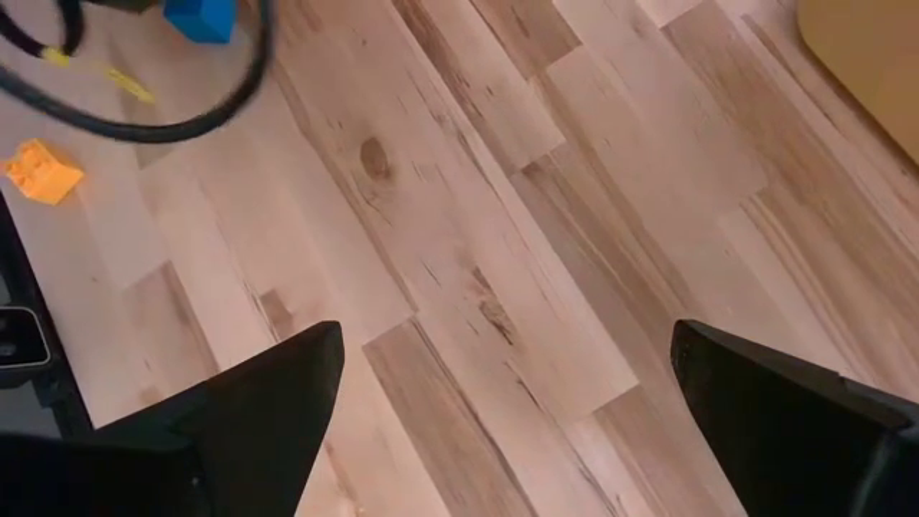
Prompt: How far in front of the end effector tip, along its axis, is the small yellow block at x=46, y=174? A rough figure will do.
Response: 0.22 m

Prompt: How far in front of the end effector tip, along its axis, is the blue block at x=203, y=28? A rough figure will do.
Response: 0.26 m

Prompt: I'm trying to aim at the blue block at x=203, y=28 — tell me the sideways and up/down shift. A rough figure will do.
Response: left by 0.19 m / up by 0.09 m

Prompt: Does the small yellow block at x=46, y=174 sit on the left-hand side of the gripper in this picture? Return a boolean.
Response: true

